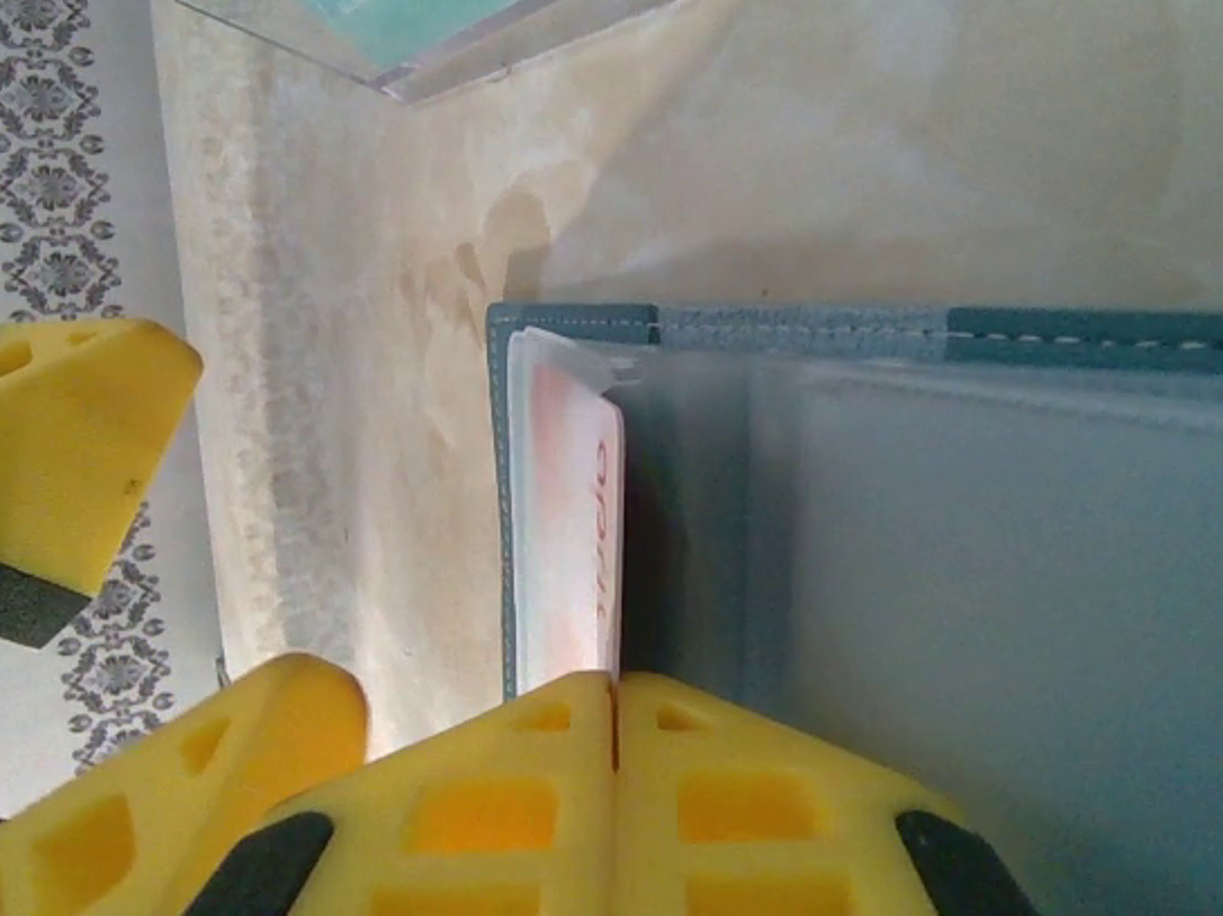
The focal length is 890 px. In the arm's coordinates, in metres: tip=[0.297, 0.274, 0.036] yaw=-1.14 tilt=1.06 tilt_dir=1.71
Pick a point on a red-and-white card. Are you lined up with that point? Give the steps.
Red-and-white card: at (564, 537)
Where the gripper would land if lowered straight down: (759, 671)
Offset right in the image ≈ -0.036 m
Offset up in the image ≈ 0.006 m
Image right, in the arm's axes = (cos(yaw), sin(yaw)) = (cos(-1.14), sin(-1.14)) = (0.418, -0.909)
Image up, in the arm's axes = (-sin(yaw), cos(yaw)) = (0.909, 0.418)
Move = offset right * image right + offset up * image up = -0.036 * (0.418, -0.909) + 0.006 * (0.909, 0.418) = (-0.010, 0.035) m
New position = tip + move = (0.297, 0.274) + (-0.010, 0.035) = (0.287, 0.309) m
Distance to move = sqrt((-0.010)^2 + 0.035^2) = 0.036 m
Lined up (within 0.02 m)? 0.036 >= 0.02, so no
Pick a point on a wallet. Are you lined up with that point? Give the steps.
Wallet: at (1055, 605)
Where the gripper would land if lowered straight down: (759, 671)
Offset right in the image ≈ 0.034 m
Offset up in the image ≈ 0.022 m
Image right, in the arm's axes = (cos(yaw), sin(yaw)) = (cos(-1.14), sin(-1.14)) = (0.418, -0.909)
Image up, in the arm's axes = (-sin(yaw), cos(yaw)) = (0.909, 0.418)
Move = offset right * image right + offset up * image up = 0.034 * (0.418, -0.909) + 0.022 * (0.909, 0.418) = (0.034, -0.022) m
New position = tip + move = (0.297, 0.274) + (0.034, -0.022) = (0.331, 0.252) m
Distance to move = sqrt(0.034^2 + (-0.022)^2) = 0.040 m
Lined up (within 0.02 m)? 0.040 >= 0.02, so no
